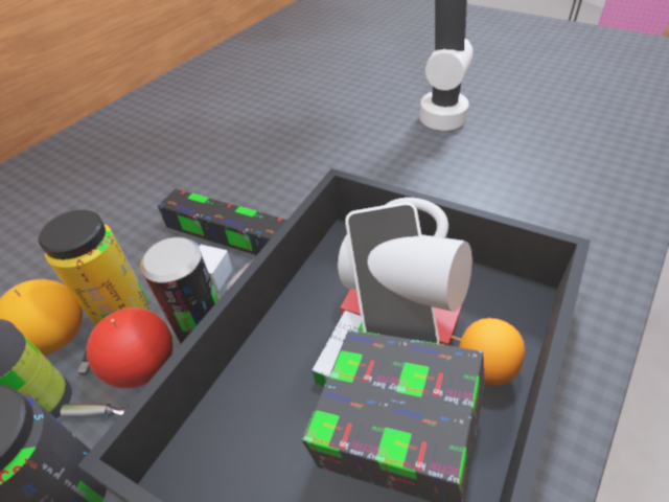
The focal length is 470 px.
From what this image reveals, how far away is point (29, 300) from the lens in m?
0.471

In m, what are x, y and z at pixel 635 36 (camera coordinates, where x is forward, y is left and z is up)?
(0.960, -0.609, 0.435)

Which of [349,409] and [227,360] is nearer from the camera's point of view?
[349,409]

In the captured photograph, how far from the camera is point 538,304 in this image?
51.7cm

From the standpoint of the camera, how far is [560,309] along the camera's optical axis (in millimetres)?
426

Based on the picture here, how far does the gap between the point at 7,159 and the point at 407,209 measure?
0.700 meters

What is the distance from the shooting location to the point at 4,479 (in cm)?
30.6

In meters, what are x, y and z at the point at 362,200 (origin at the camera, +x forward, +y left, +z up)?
(0.585, -0.034, 0.063)

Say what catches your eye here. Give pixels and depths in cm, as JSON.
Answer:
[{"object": "mug", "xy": [418, 265], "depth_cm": 42.6}, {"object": "jar", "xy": [91, 264], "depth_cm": 44.7}, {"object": "box", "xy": [399, 415], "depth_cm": 35.0}, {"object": "can", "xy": [180, 283], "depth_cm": 40.8}]

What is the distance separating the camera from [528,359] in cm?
47.3

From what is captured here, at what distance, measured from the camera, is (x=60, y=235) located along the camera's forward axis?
1.445 feet

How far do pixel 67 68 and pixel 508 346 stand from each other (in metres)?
0.821

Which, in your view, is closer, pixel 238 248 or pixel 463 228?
pixel 463 228

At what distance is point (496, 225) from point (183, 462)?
388mm

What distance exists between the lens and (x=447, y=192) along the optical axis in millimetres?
659

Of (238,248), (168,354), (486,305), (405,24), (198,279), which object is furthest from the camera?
(405,24)

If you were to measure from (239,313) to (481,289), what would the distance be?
0.269 metres

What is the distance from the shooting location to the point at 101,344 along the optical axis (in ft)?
1.429
